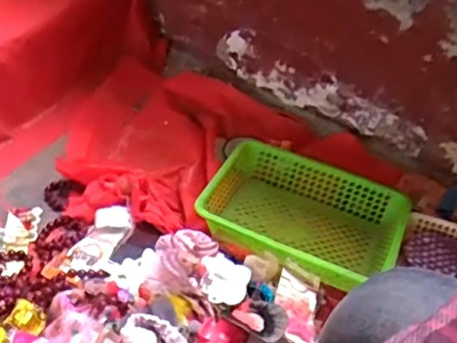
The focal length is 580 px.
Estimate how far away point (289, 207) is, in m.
0.969
